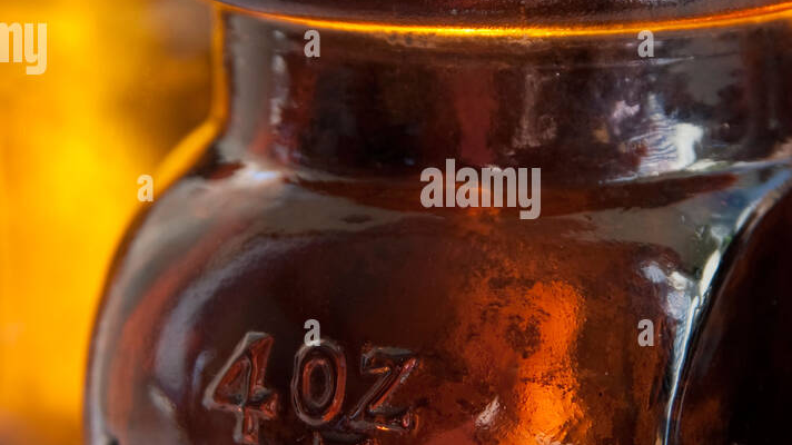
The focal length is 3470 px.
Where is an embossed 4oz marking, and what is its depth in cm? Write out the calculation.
Position in the image: (314, 395)
Opposite edges: (207, 385), (412, 408)
Size in the image = √((412 - 207)² + (408 - 385)²) = 206 px
Real size ≈ 1.5 cm
Depth = focal length · real size / size in the image = 3470 · 1.5 / 206 = 25.3 cm
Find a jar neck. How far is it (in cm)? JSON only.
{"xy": [527, 97], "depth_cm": 26.1}
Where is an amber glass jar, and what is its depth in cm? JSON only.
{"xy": [521, 344], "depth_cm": 25.5}
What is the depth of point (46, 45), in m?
0.309
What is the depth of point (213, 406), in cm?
26.5
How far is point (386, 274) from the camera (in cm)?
25.9
